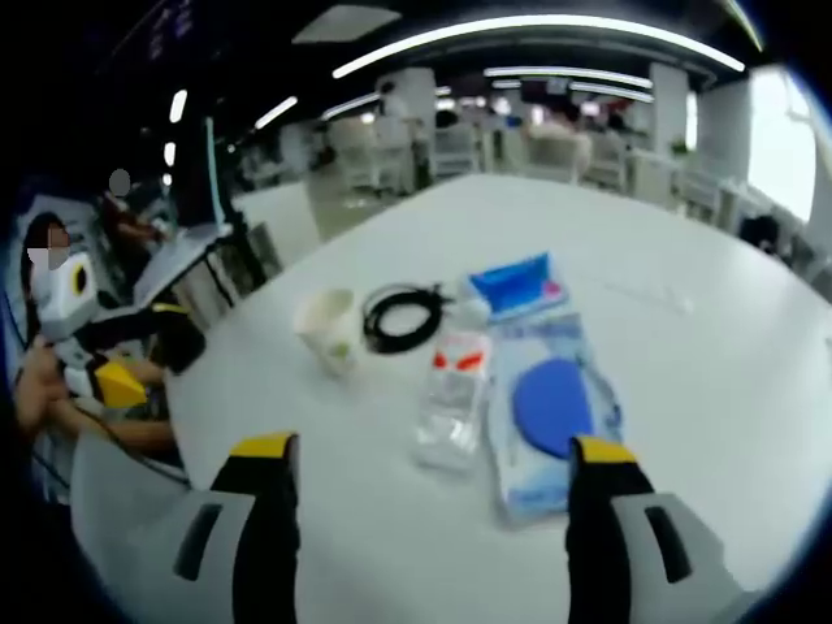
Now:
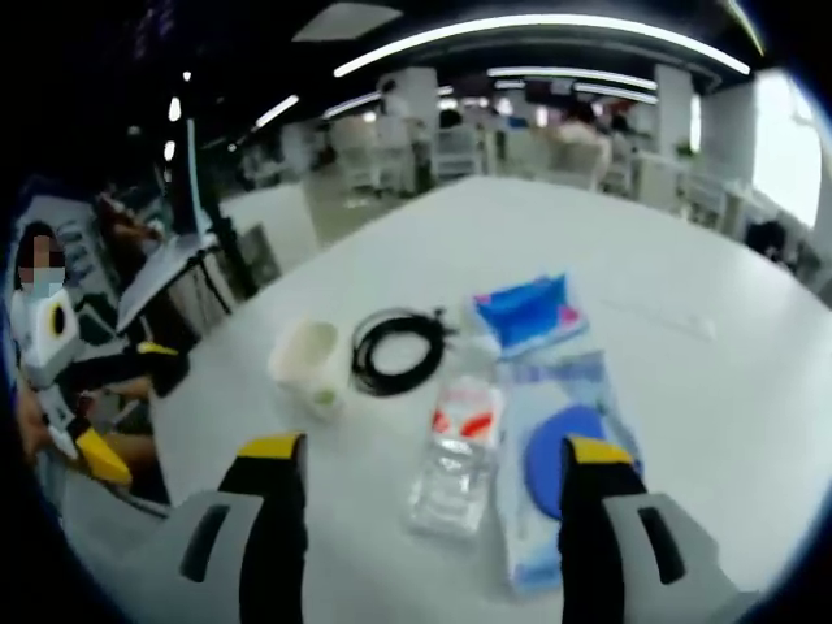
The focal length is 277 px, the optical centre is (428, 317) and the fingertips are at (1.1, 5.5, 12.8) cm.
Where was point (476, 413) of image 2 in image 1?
[469, 352]
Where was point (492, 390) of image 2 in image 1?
[482, 337]
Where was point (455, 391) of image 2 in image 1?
[452, 337]
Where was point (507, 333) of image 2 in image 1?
[497, 302]
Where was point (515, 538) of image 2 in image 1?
[506, 466]
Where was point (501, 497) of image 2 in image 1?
[492, 429]
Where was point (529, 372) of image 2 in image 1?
[515, 331]
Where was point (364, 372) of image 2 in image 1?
[373, 333]
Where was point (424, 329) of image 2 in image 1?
[425, 301]
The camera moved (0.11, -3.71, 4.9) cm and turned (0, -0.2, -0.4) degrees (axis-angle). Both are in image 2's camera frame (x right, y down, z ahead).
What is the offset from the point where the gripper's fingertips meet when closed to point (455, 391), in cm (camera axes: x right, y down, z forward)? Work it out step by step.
Match in image 1: (452, 337)
Lens distortion: small
Corrected for the turn = (452, 337) rotated by (0, 0.2, 0.4) degrees = (453, 337)
Disparity in y = 337 - 391 = -54 px
Pixels from centre = 337 - 317 = 20 px
Depth = (focal length · move down - pixels from centre · move ahead) / disparity = (277 · (-3.71) - 20 · 4.9) / (-54) = (-1027.67 - 98) / (-54) = -1125.67 / (-54) = 20.8 cm
Right of the camera ≈ 2.1 cm
Down from the camera ≈ 5.8 cm
From the fingertips = (right, down, depth) - fingertips = (2.1, 5.8, 20.8) - (1.1, 5.5, 12.8) = (1.0, 0.3, 8.0) cm
Is that point where the fingertips would close? no
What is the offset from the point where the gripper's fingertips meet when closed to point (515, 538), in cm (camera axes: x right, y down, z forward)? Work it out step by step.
Match in image 1: (506, 466)
Lens distortion: too large to triangulate
Depth ≈ 13.9 cm
Right of the camera ≈ 6.0 cm
Down from the camera ≈ 15.4 cm
From the fingertips = (right, down, depth) - fingertips = (6.0, 15.4, 13.9) - (1.1, 5.5, 12.8) = (4.9, 9.9, 1.1) cm
Is that point where the fingertips would close? no
